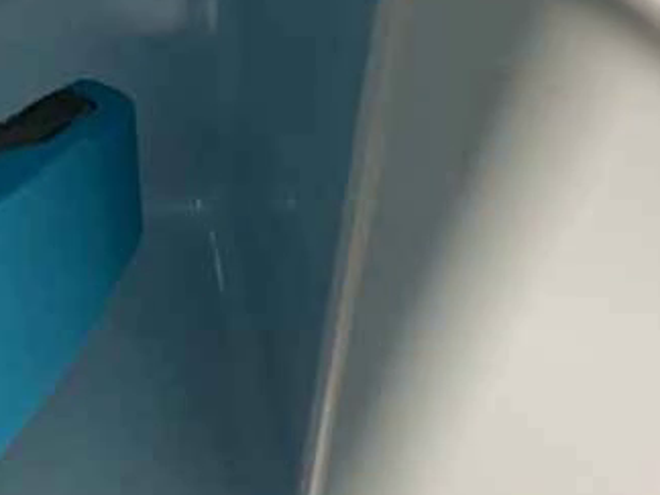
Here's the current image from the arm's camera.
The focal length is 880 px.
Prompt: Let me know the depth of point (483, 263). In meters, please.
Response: 0.112 m

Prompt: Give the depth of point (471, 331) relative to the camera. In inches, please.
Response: 4.6 in

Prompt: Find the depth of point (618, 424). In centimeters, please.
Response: 8.8 cm

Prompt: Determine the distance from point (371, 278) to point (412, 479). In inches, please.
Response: 1.3 in

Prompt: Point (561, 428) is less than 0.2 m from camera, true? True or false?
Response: true

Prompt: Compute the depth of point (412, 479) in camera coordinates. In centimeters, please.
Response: 13.7 cm

